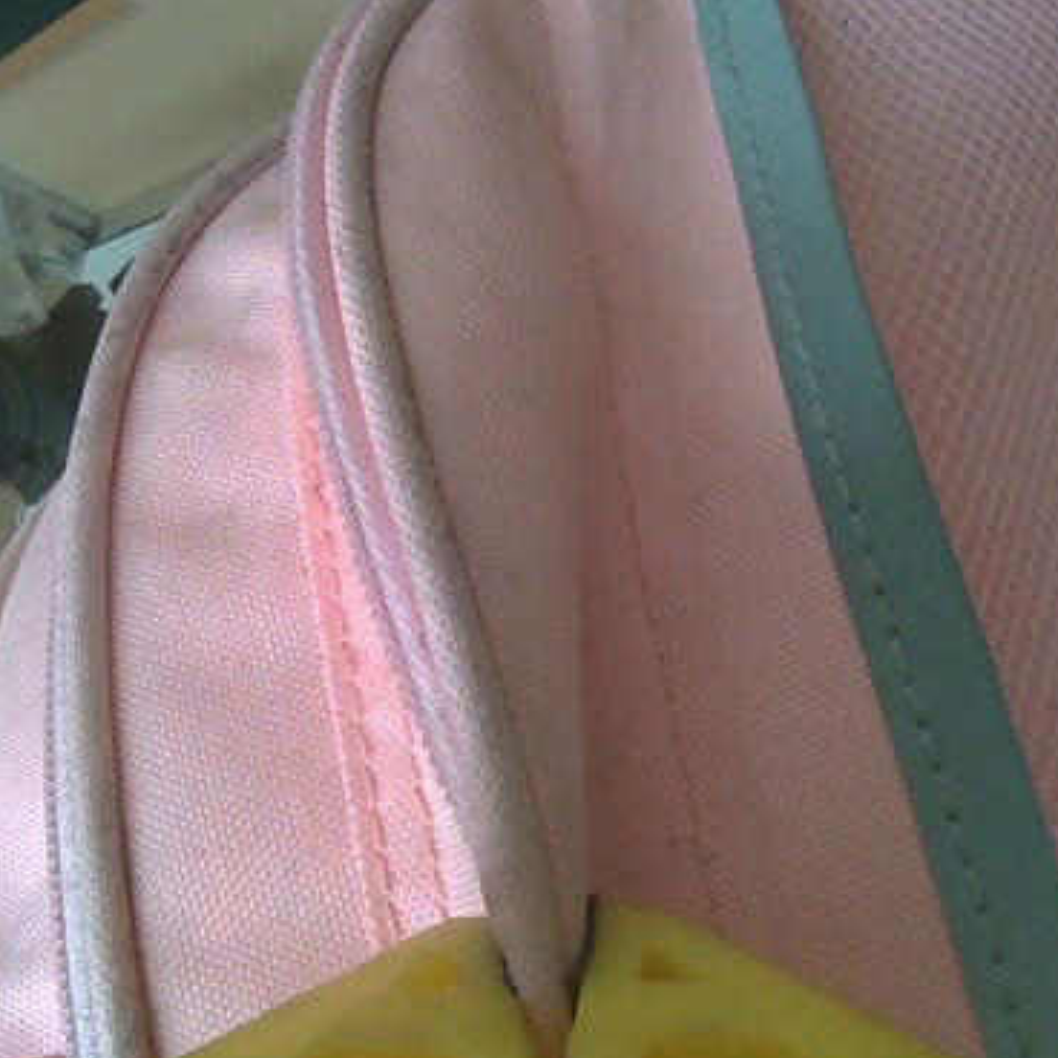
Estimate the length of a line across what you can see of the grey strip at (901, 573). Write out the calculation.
Real span ≈ 1.1 cm
Opposite edges: (847, 590), (954, 557)
Span in the image = √((954 - 847)² + (590 - 557)²) = 112 px
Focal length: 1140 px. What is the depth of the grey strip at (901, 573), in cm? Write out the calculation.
Depth = focal length × real span / span in the image = 1140 × 1.1 / 112 = 11.2 cm
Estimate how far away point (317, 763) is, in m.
0.111
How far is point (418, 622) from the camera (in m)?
0.094
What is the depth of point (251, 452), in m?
0.128
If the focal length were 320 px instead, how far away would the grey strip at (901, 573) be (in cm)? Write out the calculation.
Depth = focal length × real span / span in the image = 320 × 1.1 / 112 = 3.1 cm
